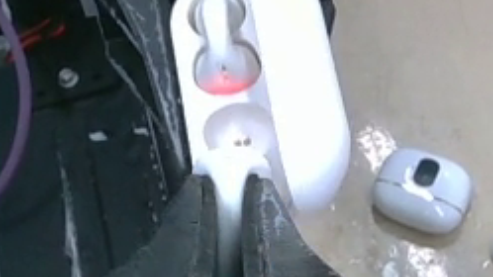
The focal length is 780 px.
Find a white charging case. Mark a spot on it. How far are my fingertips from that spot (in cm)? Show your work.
Where the fingertips would meet: pixel (232, 189), depth ≈ 14.9 cm
White charging case: pixel (278, 131), depth ≈ 16.3 cm
Forward = object depth - fingertip depth = 16.3 - 14.9 = 1.4 cm
Right of the fingertips ≈ 0.9 cm
Down from the fingertips ≈ -1.0 cm
Straight-line distance = sqrt(forward^2 + right^2 + down^2) = sqrt(1.4^2 + 0.9^2 + (-1.0)^2) = 1.9 cm
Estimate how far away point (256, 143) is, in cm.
17.3
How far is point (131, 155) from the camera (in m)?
0.507
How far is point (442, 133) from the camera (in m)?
0.486
